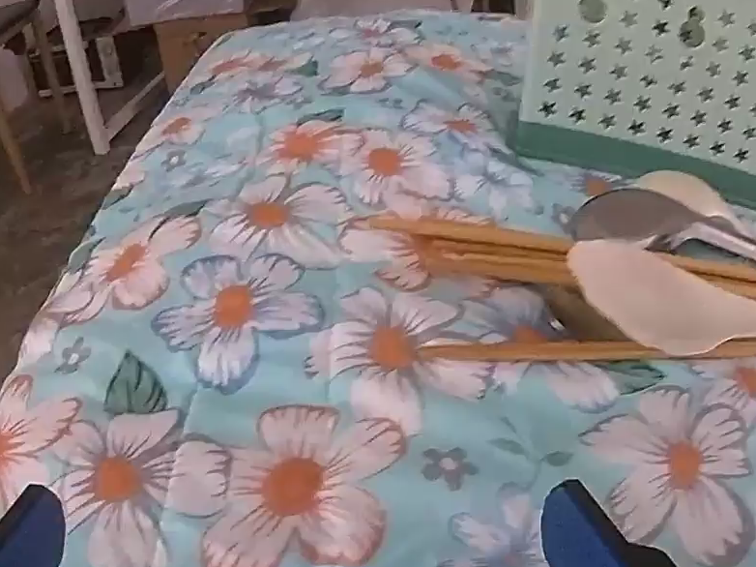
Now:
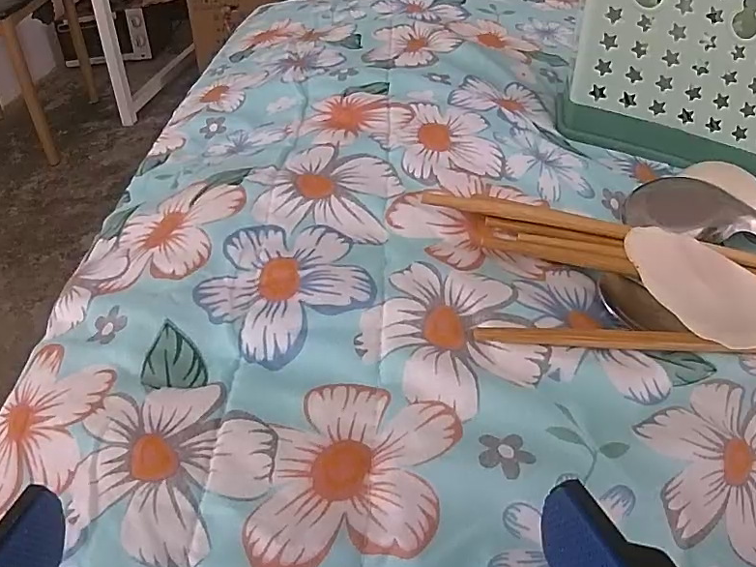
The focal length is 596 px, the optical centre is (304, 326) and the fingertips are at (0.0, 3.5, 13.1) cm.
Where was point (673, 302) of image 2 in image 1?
[616, 312]
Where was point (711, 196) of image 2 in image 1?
[660, 206]
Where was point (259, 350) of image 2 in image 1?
[215, 376]
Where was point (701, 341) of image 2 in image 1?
[647, 348]
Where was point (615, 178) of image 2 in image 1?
[565, 193]
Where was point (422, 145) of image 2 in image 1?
[373, 171]
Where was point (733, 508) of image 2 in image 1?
[681, 510]
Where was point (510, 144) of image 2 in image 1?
[460, 165]
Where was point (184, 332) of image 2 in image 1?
[144, 360]
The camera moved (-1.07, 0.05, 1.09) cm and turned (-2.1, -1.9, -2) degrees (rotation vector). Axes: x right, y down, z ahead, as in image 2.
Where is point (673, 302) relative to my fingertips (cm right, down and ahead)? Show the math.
Same point in image 1: (616, 312)
Lens distortion: too large to triangulate
Depth ≈ 19.3 cm
Right of the camera ≈ 13.9 cm
Down from the camera ≈ -0.9 cm
From the fingertips = (right, down, depth) - fingertips = (13.9, -0.9, 19.3) - (0.0, 3.5, 13.1) = (13.9, -4.4, 6.2) cm
Between the fingers? no
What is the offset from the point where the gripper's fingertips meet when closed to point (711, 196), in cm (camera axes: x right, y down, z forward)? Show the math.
Same point in image 1: (660, 206)
Lens distortion: too large to triangulate
Depth ≈ 23.8 cm
Right of the camera ≈ 20.0 cm
Down from the camera ≈ -6.4 cm
From the fingertips = (right, down, depth) - fingertips = (20.0, -6.4, 23.8) - (0.0, 3.5, 13.1) = (20.0, -9.9, 10.7) cm
Between the fingers? no
